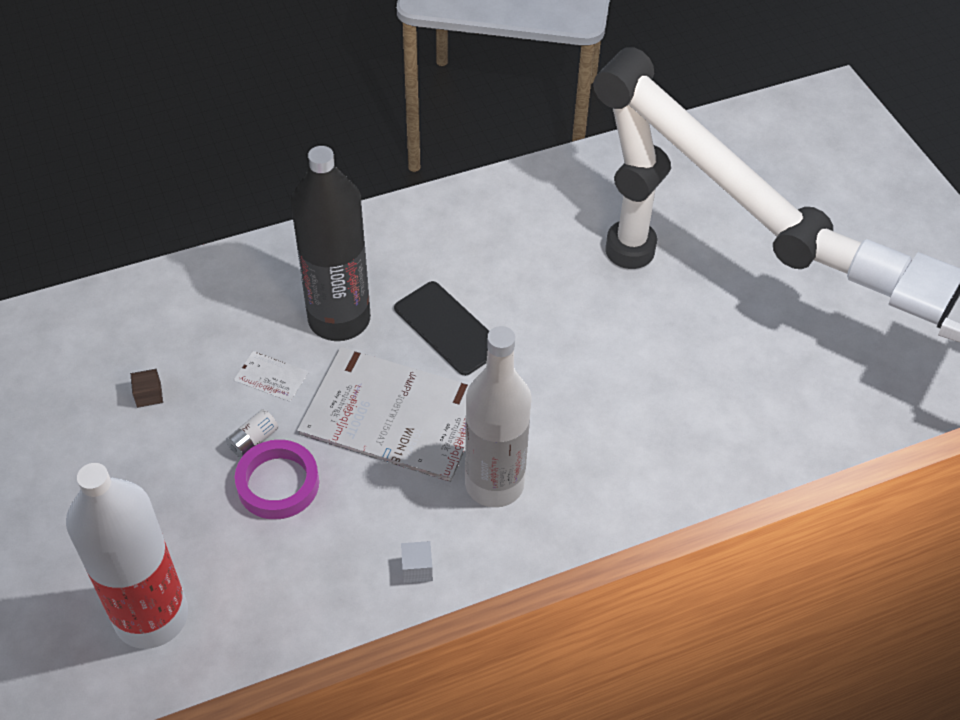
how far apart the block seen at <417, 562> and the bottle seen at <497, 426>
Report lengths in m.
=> 0.20 meters
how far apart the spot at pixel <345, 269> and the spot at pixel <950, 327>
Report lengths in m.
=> 0.74 meters
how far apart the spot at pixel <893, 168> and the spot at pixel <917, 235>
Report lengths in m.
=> 0.14 meters
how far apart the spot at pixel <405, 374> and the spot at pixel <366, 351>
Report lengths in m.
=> 0.07 meters
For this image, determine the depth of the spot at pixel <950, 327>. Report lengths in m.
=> 1.53 meters
